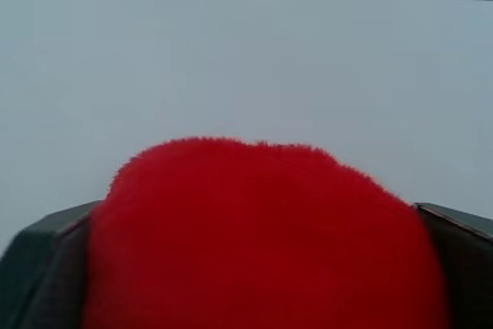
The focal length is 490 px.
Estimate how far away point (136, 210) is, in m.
0.079
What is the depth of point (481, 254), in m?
0.073
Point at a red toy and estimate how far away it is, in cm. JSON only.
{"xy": [265, 322], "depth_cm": 6.8}
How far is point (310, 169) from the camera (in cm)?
8.7
